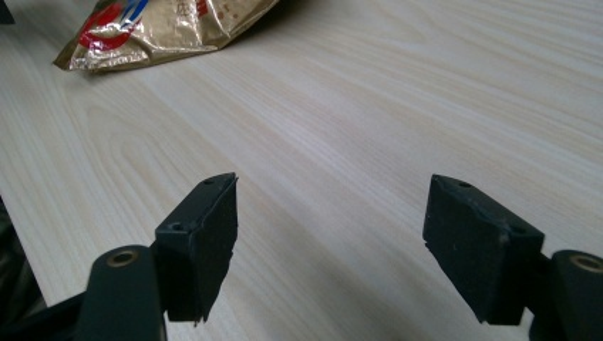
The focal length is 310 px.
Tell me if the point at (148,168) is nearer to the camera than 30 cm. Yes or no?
Yes.
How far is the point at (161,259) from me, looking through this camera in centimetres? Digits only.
6.5
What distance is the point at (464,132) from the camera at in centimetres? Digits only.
14.7
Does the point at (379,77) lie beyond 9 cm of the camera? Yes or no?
Yes.
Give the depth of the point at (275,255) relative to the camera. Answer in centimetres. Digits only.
13.4
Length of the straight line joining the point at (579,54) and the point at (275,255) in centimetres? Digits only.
18.3
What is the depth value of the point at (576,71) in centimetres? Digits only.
15.3
